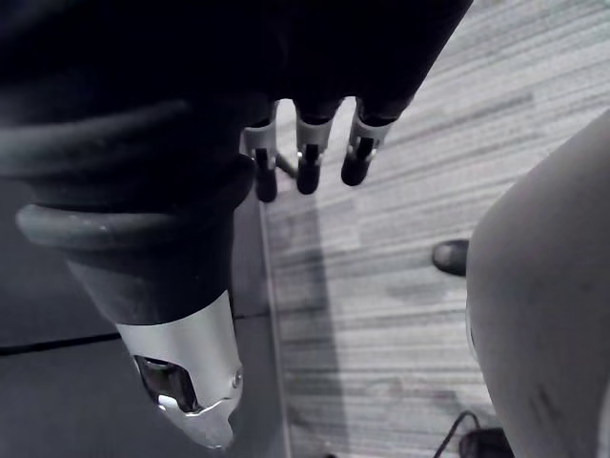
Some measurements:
**Question:** does the camera sit more than 50 cm from the grey plank floor at (400, 239)
(Y/N)
**Answer:** Y

**Question:** Where along the depth axis is point (398, 279), counting from the camera in cm? Reply in plain English.
**Answer:** From the viewpoint of this photo, point (398, 279) is 61.1 cm away.

**Question:** Range to point (439, 166) in cm? Reply in plain English.
**Answer:** From where the picture was taken, point (439, 166) is about 59.5 cm away.

**Question:** What's the distance from my viewpoint to point (335, 279) in cm? Reply in plain English.
**Answer:** The picture puts point (335, 279) at a depth of 68.1 cm.

